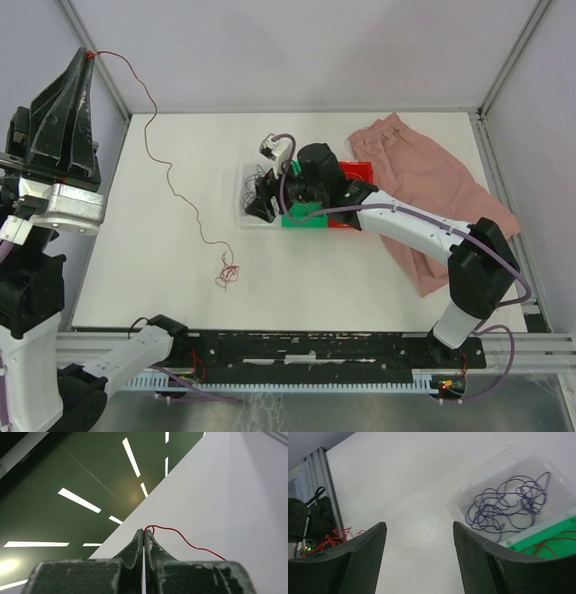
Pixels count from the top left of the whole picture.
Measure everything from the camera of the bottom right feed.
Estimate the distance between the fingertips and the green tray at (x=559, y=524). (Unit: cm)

Approximately 21.0 centimeters.

